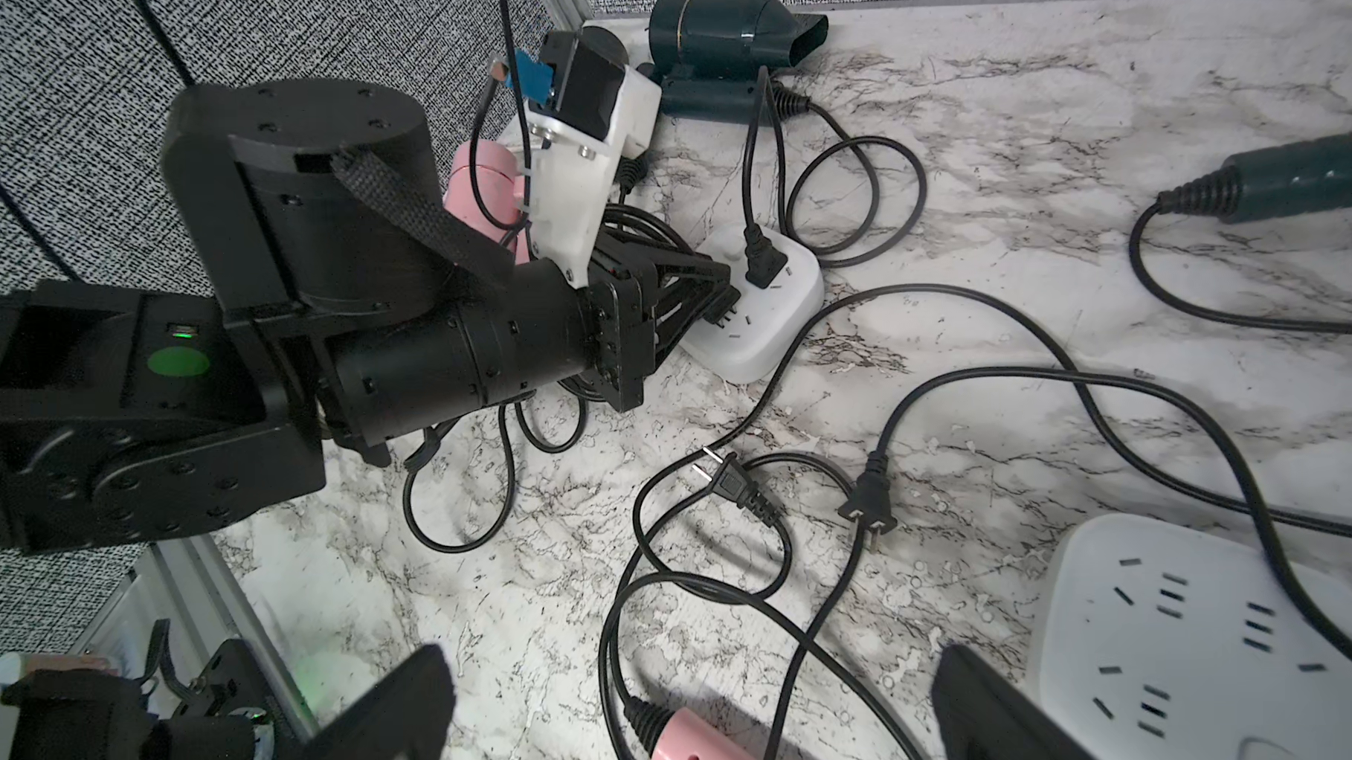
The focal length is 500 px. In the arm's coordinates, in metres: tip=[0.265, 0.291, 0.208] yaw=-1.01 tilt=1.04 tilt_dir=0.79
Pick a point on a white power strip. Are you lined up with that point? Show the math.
White power strip: pixel (1182, 671)
Spot straight below the gripper: (837, 705)
Error right in the picture ~ 0.136 m
Error up in the picture ~ 0.010 m
Picture right, in the arm's axes = (cos(yaw), sin(yaw)) = (cos(-1.01), sin(-1.01)) = (0.532, -0.847)
Picture up, in the arm's axes = (-sin(yaw), cos(yaw)) = (0.847, 0.532)
Move = error right * picture right + error up * picture up = 0.136 * (0.532, -0.847) + 0.010 * (0.847, 0.532) = (0.081, -0.110) m
Goal = tip + move = (0.265, 0.291) + (0.081, -0.110) = (0.346, 0.181) m
Distance to move = sqrt(0.081**2 + (-0.110)**2) = 0.137 m
Lined up (within 0.02 m)? 0.137 >= 0.02, so no
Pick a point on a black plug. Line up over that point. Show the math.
Black plug: pixel (766, 259)
Spot straight below the gripper: (837, 705)
Error right in the picture ~ -0.006 m
Error up in the picture ~ 0.235 m
Picture right, in the arm's axes = (cos(yaw), sin(yaw)) = (cos(-1.01), sin(-1.01)) = (0.532, -0.847)
Picture up, in the arm's axes = (-sin(yaw), cos(yaw)) = (0.847, 0.532)
Move = error right * picture right + error up * picture up = -0.006 * (0.532, -0.847) + 0.235 * (0.847, 0.532) = (0.196, 0.130) m
Goal = tip + move = (0.265, 0.291) + (0.196, 0.130) = (0.461, 0.421) m
Distance to move = sqrt(0.196**2 + 0.130**2) = 0.235 m
Lined up before moving (within 0.02 m)? 0.235 >= 0.02, so no
